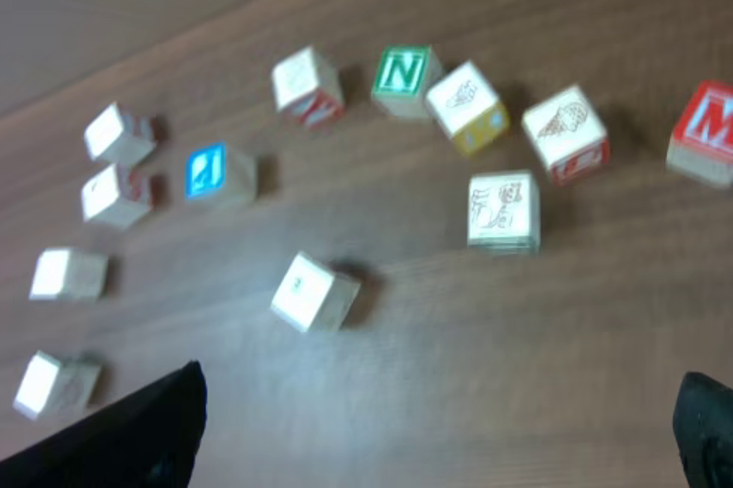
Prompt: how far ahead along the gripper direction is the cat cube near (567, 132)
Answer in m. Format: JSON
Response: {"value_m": 0.153}

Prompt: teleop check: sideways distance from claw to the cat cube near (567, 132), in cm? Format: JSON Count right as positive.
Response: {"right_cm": 5.9}

